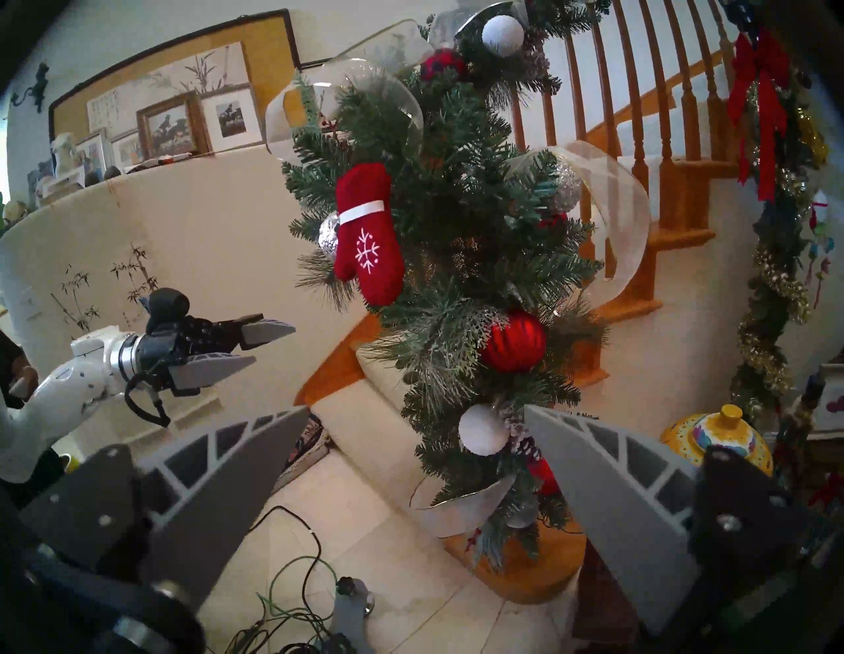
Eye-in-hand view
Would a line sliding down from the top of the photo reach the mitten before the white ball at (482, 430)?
yes
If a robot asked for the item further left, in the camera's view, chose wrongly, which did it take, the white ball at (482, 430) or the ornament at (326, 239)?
the white ball
